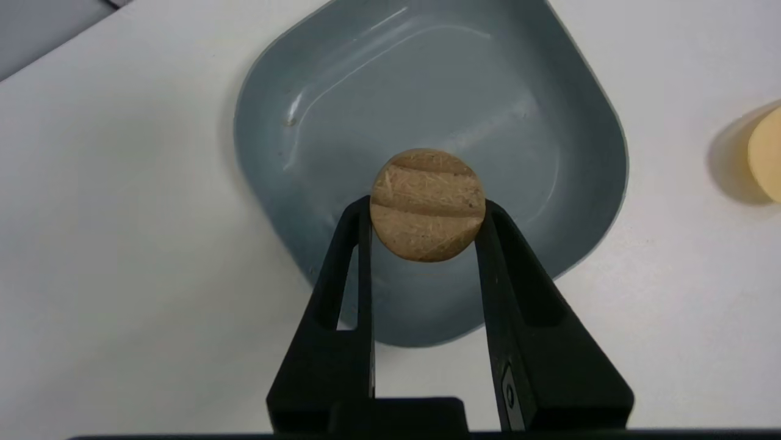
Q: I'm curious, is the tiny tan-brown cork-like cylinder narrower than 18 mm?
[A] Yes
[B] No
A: B
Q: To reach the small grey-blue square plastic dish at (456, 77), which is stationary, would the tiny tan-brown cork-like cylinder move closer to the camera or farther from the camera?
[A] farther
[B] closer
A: A
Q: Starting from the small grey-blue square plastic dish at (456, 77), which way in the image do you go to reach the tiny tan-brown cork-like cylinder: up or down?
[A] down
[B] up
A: A
